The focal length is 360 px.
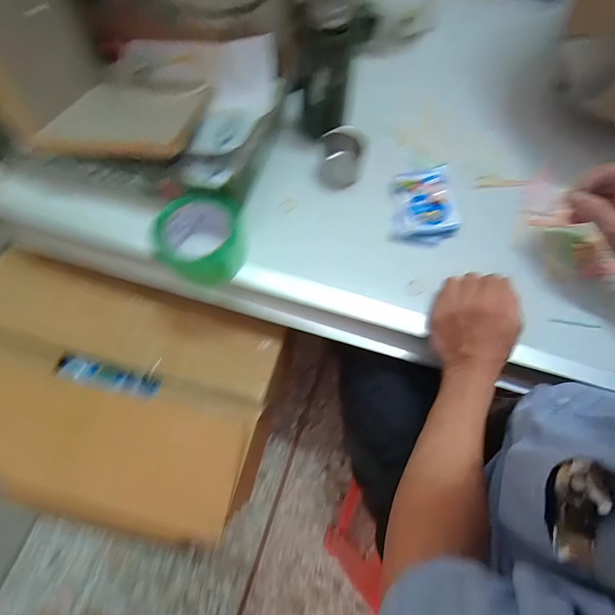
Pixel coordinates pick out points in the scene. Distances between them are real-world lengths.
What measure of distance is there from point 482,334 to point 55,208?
58.4 cm

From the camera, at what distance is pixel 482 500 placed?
31.5cm

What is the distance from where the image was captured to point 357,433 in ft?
1.683

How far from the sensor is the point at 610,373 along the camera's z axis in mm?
426

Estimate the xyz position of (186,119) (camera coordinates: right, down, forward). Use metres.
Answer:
(-0.175, -0.271, 0.517)

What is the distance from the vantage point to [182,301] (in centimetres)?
55.8

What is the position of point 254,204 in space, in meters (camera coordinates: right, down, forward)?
(-0.075, -0.146, 0.512)

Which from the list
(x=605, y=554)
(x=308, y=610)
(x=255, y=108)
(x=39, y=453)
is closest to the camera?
(x=605, y=554)

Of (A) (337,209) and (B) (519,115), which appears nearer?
(A) (337,209)

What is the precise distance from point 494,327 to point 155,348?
459mm

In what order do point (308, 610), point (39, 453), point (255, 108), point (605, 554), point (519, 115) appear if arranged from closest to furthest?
point (605, 554) → point (39, 453) → point (255, 108) → point (519, 115) → point (308, 610)

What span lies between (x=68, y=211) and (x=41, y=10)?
0.248 m

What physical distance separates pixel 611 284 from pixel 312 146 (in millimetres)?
455

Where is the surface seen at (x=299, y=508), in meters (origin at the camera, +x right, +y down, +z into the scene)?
(-0.023, 0.565, 1.009)

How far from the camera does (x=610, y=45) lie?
1.559 ft

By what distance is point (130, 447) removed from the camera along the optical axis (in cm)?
51.3

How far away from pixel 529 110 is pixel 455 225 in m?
0.554

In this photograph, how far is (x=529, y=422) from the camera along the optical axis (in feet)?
1.006

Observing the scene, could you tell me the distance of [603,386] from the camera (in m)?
0.420

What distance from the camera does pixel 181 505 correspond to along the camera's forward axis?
0.499 m

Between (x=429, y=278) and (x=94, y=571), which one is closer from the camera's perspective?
(x=429, y=278)

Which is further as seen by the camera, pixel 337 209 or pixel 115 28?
pixel 115 28

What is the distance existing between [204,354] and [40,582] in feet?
2.908
